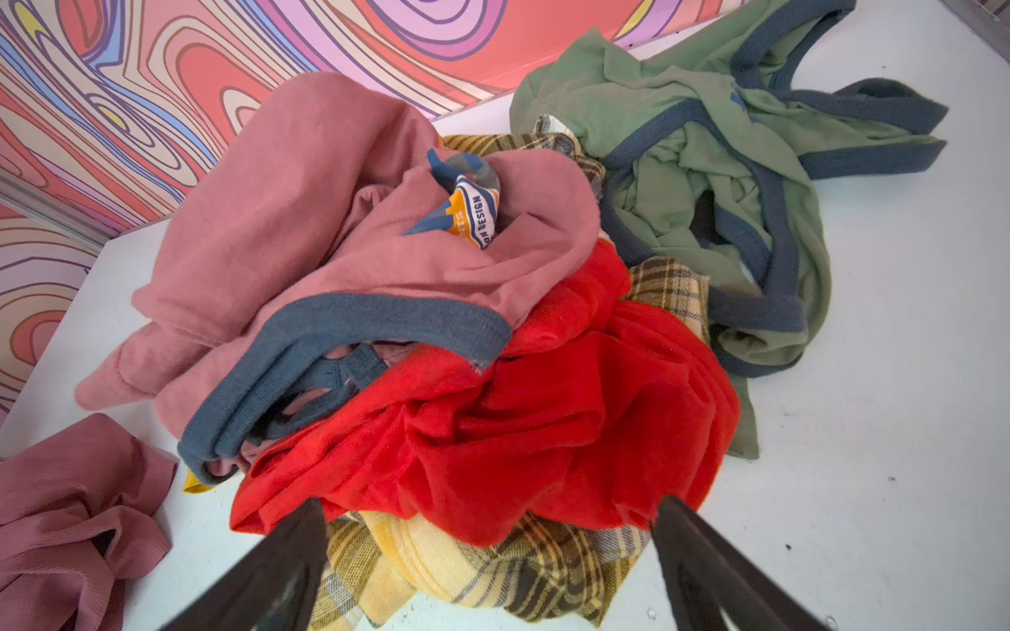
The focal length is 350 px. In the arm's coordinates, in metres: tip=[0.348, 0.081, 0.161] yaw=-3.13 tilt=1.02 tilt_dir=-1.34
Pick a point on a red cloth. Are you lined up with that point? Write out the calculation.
Red cloth: at (594, 424)
Going straight down, the gripper lands at: (548, 520)
Gap right in the image: about 0.029 m
Gap up in the image: about 0.035 m
Image right, in the arm's axes = (cos(yaw), sin(yaw)) = (cos(-3.13), sin(-3.13)) = (-1.000, -0.012)
Image up, in the arm's axes = (-sin(yaw), cos(yaw)) = (0.012, -1.000)
Move = gap right * image right + gap up * image up = 0.029 * (-1.000, -0.012) + 0.035 * (0.012, -1.000) = (-0.029, -0.035) m
New position = tip + move = (0.348, 0.081) + (-0.029, -0.035) = (0.319, 0.046) m
Length of the move = sqrt((-0.029)^2 + (-0.035)^2) = 0.045 m
Lined up (within 0.02 m)? 0.045 >= 0.02, so no
